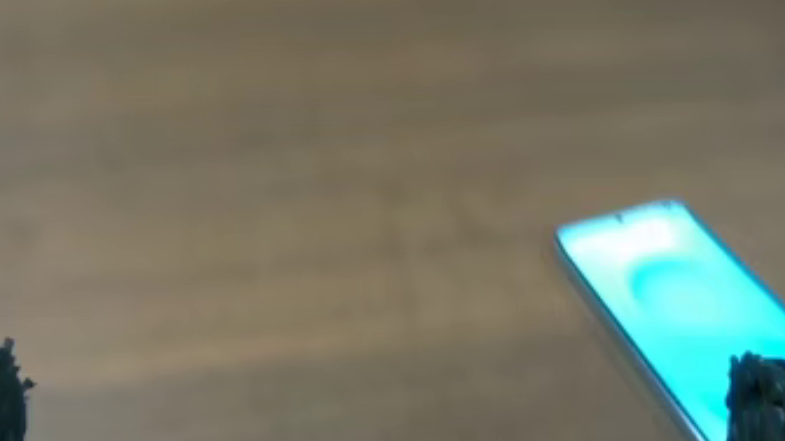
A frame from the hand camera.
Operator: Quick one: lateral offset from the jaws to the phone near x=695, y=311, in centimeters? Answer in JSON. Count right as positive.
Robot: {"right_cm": 12.2}
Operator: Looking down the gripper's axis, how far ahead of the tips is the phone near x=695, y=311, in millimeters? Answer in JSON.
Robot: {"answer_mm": 168}
